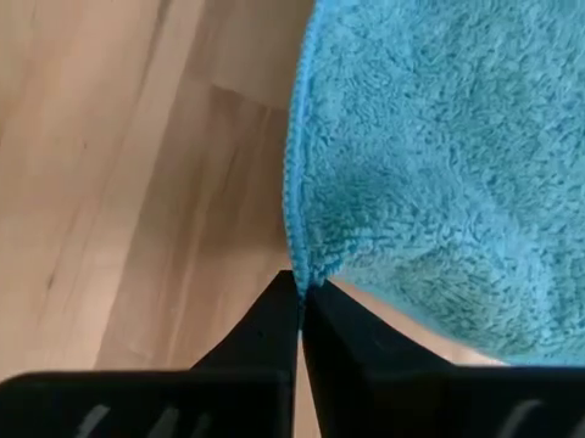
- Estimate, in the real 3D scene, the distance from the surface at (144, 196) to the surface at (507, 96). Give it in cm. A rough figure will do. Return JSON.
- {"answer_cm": 13}
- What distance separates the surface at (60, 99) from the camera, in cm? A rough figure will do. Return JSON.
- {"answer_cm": 11}
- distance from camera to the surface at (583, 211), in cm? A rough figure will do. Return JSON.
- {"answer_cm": 15}
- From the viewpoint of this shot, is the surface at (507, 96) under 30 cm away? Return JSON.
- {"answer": true}
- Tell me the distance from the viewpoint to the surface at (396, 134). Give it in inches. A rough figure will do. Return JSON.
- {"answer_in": 5}
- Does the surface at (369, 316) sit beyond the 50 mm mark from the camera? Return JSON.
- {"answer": true}
